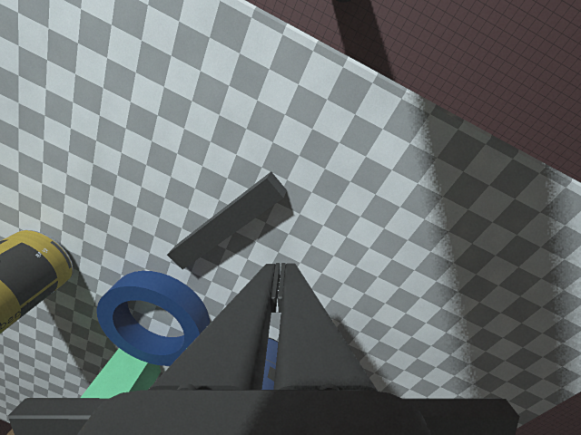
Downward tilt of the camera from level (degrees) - 62°
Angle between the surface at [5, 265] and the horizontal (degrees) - 90°
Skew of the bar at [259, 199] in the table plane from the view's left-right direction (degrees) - 39°
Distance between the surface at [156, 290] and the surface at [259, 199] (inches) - 5.5 inches
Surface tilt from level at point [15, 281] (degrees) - 90°
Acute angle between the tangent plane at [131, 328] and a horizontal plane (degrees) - 90°
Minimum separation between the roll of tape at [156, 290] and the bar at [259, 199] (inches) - 1.2 inches
